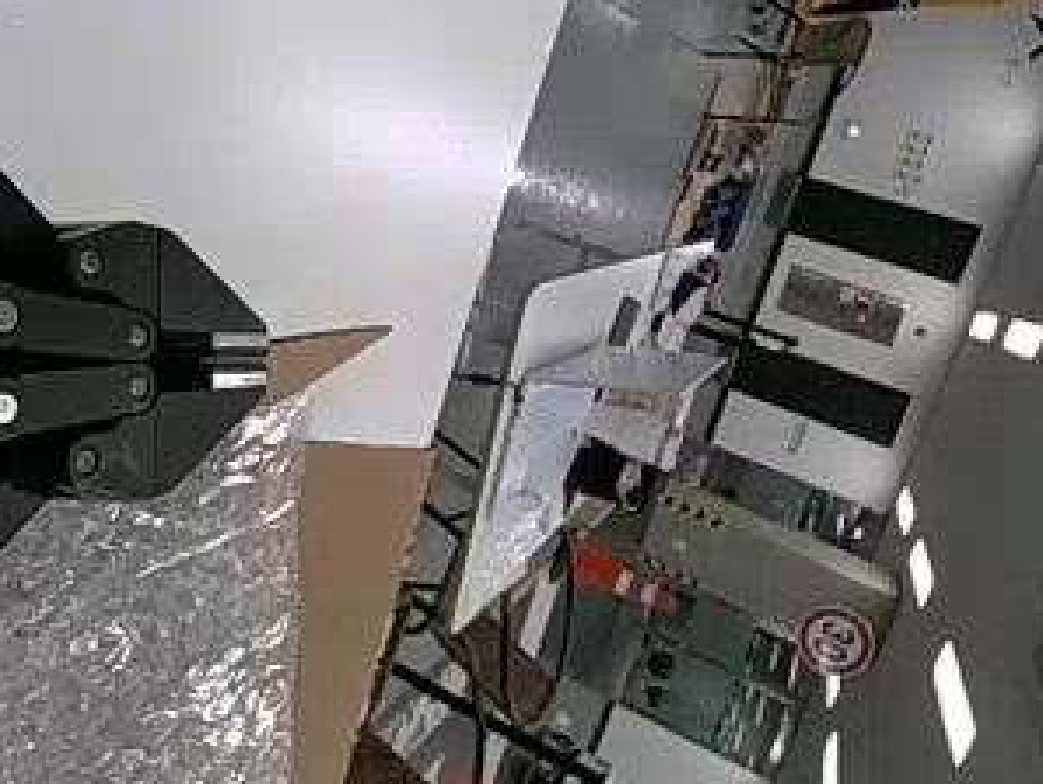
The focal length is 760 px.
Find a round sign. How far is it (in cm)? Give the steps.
Pixel: (834, 635)
Opposite edges: (799, 640), (873, 640)
Apparent span = 873 − 799 = 74 px
Real span ≈ 43.3 cm
Depth = focal length × real span ÷ apparent span = 760 × 43.3 ÷ 74 = 444.7 cm
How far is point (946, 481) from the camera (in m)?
7.505
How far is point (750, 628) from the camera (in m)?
11.149
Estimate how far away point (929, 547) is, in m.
7.203
